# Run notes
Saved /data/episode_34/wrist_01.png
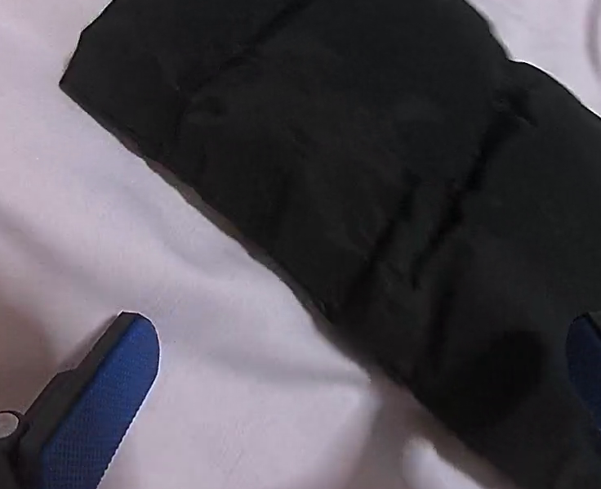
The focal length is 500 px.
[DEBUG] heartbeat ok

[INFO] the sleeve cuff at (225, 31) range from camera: 131 mm.
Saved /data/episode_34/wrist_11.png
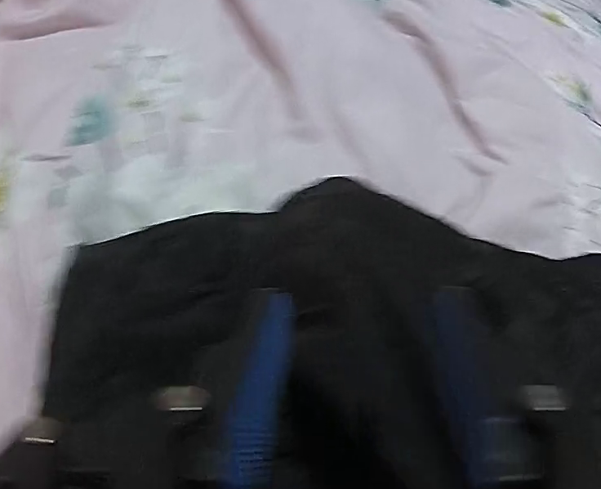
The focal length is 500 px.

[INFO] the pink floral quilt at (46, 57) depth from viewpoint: 356 mm.
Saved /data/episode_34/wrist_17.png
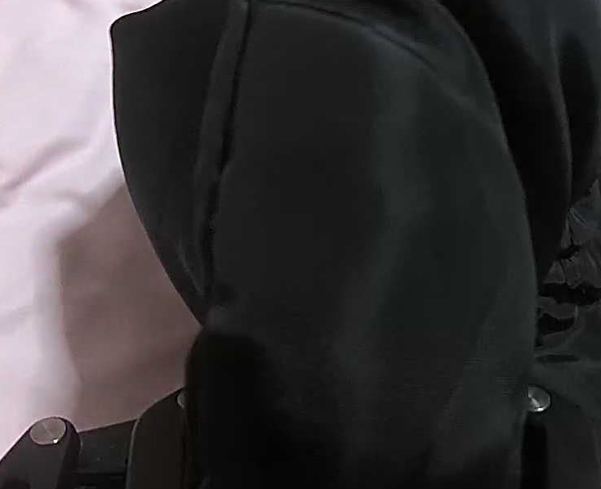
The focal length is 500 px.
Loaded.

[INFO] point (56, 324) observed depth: 180 mm.
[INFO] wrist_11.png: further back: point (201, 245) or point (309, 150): Point (309, 150).
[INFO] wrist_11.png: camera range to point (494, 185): 429 mm.
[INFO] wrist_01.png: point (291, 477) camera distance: 117 mm.
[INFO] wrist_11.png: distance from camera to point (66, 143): 303 mm.
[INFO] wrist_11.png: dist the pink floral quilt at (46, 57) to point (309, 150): 236 mm.
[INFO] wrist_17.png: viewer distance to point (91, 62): 218 mm.
